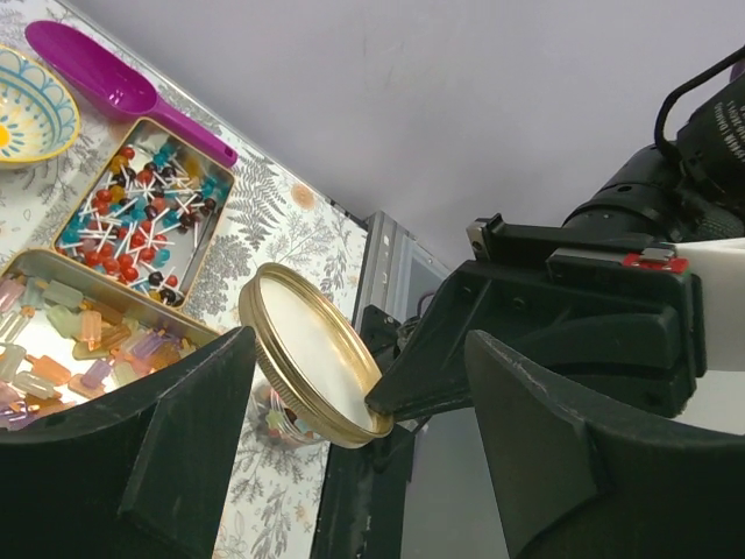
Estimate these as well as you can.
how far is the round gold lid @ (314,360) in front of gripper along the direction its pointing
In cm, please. 1.1 centimetres.
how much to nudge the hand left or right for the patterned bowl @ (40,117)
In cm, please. 30.1 centimetres left.
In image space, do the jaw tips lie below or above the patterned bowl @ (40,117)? Below.
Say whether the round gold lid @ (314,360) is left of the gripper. Yes.
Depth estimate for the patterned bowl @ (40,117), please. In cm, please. 41.9 centimetres.
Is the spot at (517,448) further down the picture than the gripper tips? Yes.
